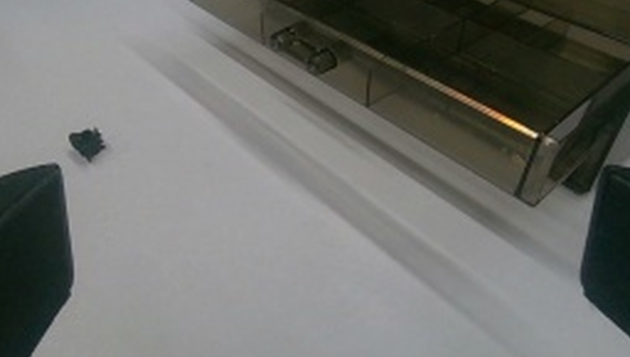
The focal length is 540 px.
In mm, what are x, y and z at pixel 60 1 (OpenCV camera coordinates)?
(-187, -130, 371)

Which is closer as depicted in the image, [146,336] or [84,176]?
[146,336]

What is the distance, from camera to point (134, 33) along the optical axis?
13.42 inches

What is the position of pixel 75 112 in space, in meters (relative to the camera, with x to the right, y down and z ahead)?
(-0.128, -0.035, 0.273)

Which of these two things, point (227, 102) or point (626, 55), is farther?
point (227, 102)

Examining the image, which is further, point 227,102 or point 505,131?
point 227,102

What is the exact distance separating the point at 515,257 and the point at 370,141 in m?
0.088

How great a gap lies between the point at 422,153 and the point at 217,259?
0.117 meters

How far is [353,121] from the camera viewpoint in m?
0.285

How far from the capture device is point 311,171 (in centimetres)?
25.4

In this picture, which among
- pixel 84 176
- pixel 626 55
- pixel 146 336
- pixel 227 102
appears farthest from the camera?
pixel 227 102

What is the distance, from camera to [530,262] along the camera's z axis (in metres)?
0.224

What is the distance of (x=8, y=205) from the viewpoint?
7.0 centimetres

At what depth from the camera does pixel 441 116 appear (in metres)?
0.205

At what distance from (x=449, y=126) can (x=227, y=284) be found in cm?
10.2

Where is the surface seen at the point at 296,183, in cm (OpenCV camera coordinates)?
(-0.9, 0.2, 24.6)

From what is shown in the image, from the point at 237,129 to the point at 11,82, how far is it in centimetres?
13.7

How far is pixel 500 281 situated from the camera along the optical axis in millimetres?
215

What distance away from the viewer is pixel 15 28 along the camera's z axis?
13.21 inches

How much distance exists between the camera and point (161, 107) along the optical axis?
0.282 meters

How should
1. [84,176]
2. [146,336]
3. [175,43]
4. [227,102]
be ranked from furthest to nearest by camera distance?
[175,43]
[227,102]
[84,176]
[146,336]

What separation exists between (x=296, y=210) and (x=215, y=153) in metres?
0.053

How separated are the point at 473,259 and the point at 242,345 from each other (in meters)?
0.099
